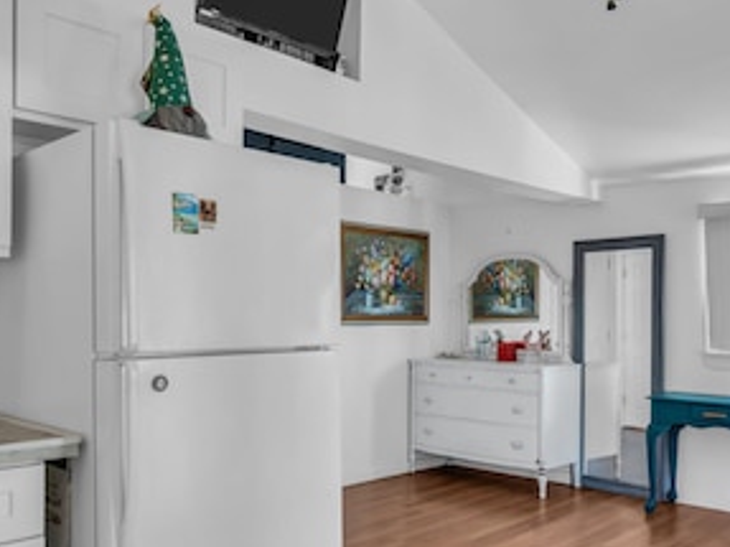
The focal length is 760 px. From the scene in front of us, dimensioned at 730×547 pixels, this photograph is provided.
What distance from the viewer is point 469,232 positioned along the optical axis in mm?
6058

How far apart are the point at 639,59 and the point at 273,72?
6.18 feet

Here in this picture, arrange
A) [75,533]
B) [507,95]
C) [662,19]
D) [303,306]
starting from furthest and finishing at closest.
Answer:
[507,95]
[662,19]
[303,306]
[75,533]

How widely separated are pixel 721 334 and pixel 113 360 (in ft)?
13.0

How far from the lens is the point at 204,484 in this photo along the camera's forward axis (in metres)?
1.95

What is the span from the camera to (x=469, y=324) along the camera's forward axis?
6049mm

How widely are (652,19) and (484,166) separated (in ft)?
3.63

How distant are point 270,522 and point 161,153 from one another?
1.05m

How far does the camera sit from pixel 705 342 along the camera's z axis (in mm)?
4695

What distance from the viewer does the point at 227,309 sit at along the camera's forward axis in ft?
6.65

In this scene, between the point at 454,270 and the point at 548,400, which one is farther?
the point at 454,270

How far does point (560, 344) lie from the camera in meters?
5.49

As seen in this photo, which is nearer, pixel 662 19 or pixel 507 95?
pixel 662 19

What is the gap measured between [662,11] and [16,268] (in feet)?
9.40

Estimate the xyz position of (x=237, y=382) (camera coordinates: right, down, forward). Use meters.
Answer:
(-0.34, 0.30, 2.03)

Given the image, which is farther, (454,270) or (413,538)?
(454,270)

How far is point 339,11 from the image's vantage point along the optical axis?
337 cm

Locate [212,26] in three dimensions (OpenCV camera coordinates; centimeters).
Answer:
(-57, -92, 294)

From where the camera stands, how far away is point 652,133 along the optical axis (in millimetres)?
4397

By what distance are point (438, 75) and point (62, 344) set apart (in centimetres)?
257

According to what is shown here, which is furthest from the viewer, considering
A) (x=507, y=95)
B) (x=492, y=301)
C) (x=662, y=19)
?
(x=492, y=301)

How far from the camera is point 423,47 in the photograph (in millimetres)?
3831

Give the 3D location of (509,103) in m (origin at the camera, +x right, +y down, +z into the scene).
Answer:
(0.84, -0.97, 4.41)
